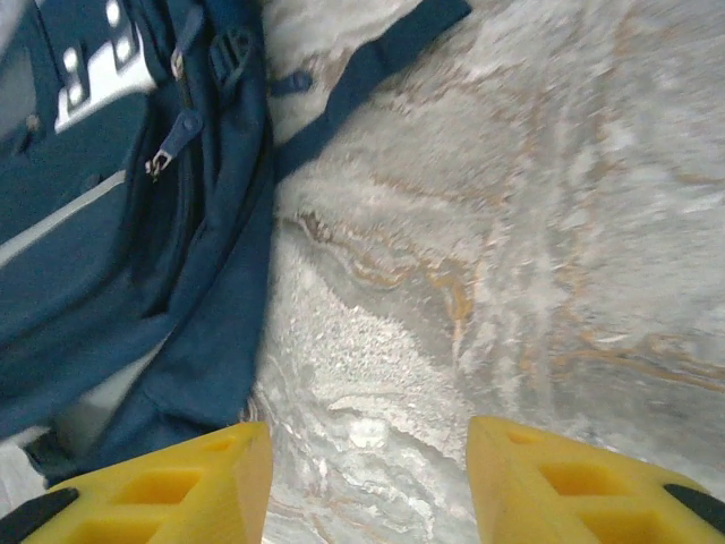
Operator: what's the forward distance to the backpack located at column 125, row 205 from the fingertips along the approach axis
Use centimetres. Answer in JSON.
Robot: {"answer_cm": 17.1}
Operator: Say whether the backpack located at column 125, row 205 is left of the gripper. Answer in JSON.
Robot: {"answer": true}
